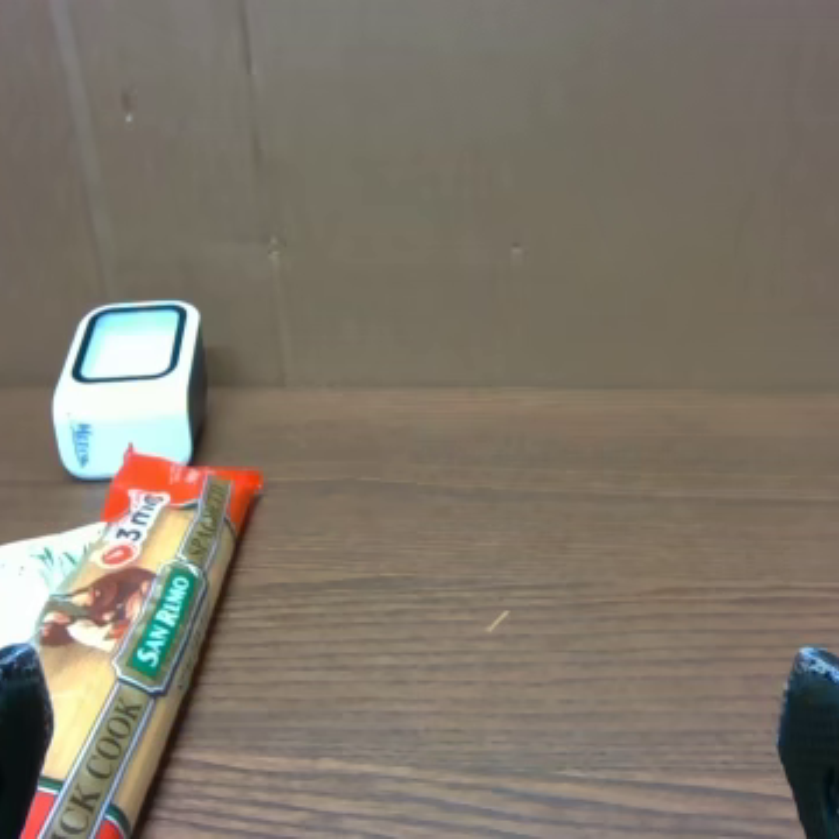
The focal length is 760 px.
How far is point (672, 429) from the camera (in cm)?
57.0
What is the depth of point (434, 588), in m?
0.41
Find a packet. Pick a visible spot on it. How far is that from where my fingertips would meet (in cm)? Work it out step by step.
Where the fingertips would meet: pixel (408, 694), depth ≈ 9.5 cm
Packet: pixel (124, 621), depth ≈ 33.1 cm
Ahead = object depth − fingertip depth = 33.1 − 9.5 = 23.6 cm
Right of the fingertips ≈ -12.5 cm
Down from the fingertips ≈ 5.5 cm
Straight-line distance = √(ahead² + right² + down²) = √(23.6² + (-12.5)² + 5.5²) = 27.3 cm
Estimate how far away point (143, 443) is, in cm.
51.0
